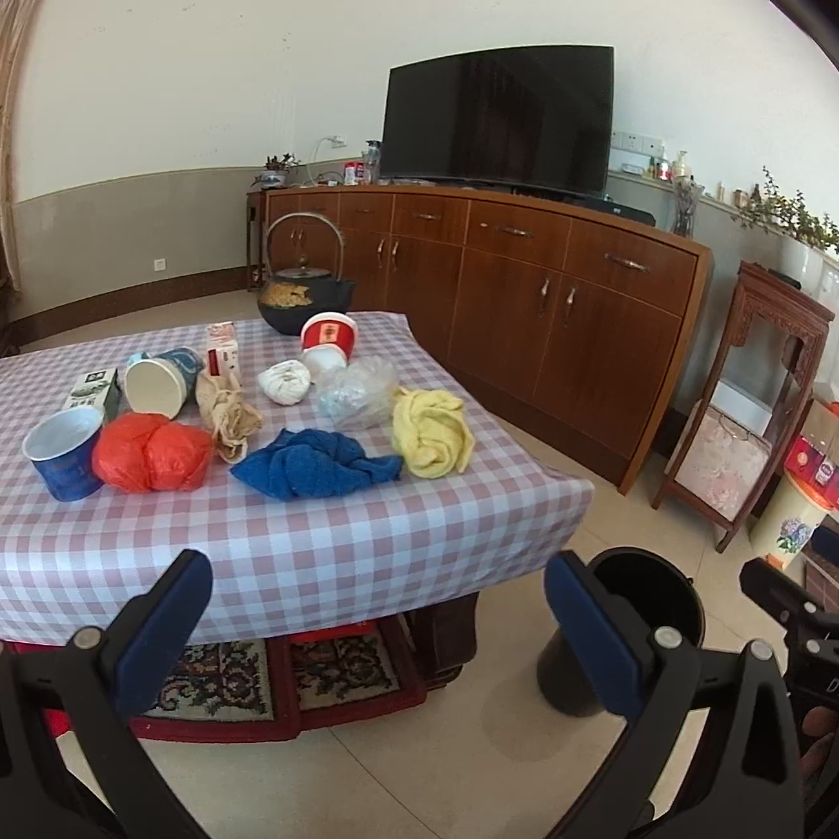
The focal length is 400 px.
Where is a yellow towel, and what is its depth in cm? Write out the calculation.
Position in the image: (434, 438)
Opposite edges: (431, 478), (436, 390)
Size in the image = sqrt((436 - 431)^2 + (478 - 390)^2) = 88 px
Physical size ≈ 7.5 cm
Depth = focal length * physical size / size in the image = 400 * 7.5 / 88 = 34.1 cm
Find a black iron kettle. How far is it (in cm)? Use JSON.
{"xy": [294, 295], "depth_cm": 53.9}
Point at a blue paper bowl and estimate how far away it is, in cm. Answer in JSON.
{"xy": [68, 435], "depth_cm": 29.5}
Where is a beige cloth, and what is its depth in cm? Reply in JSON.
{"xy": [226, 415], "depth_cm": 30.8}
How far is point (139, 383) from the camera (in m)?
0.35
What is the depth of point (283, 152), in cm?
234.5
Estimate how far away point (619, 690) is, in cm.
6.0
